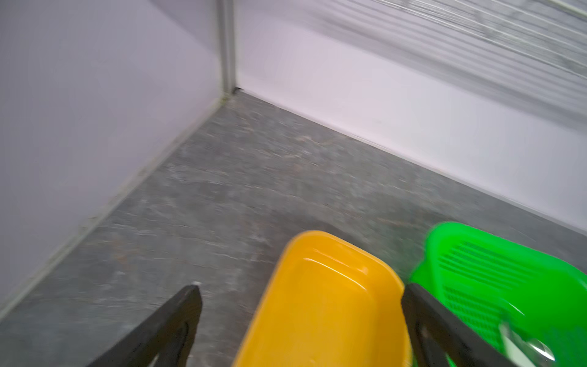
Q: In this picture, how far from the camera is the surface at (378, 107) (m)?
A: 0.478m
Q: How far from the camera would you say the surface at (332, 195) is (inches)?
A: 15.9in
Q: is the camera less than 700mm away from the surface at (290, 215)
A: Yes
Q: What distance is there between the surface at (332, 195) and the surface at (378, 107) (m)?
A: 0.233m
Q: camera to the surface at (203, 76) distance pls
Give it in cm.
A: 46.2cm
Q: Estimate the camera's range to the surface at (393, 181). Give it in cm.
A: 45.4cm
